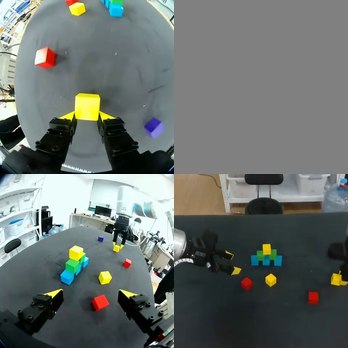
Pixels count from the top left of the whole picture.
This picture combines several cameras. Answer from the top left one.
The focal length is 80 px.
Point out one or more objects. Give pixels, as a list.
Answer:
- purple cube (154, 127)
- red cube (71, 2)

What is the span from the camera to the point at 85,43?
0.133 meters

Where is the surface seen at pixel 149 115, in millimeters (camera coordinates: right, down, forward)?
(127, 60, 108)

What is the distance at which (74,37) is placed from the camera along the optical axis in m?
0.138

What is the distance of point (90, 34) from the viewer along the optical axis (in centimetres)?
13.3

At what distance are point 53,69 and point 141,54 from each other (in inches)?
7.18

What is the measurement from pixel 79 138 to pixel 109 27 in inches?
9.70

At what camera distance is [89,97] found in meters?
0.095

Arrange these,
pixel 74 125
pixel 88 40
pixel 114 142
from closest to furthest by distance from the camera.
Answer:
pixel 114 142, pixel 74 125, pixel 88 40

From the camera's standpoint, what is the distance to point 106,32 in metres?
0.127

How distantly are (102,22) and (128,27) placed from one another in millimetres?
66

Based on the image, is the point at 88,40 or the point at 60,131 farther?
the point at 88,40

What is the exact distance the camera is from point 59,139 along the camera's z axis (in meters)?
0.056

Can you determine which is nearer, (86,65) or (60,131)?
(60,131)

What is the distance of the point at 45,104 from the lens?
14.2 centimetres

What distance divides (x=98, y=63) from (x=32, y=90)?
160 mm

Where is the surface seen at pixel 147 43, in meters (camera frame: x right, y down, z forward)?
(0.139, -0.098, 0.112)

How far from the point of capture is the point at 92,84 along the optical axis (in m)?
0.129
